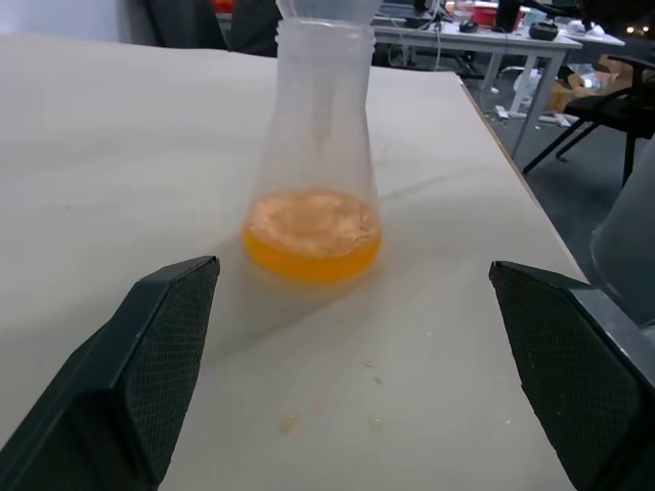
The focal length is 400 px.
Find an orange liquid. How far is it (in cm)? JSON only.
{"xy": [314, 235], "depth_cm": 22.8}
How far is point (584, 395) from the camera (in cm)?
6.7
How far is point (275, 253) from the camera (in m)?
0.221
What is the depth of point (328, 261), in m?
0.219
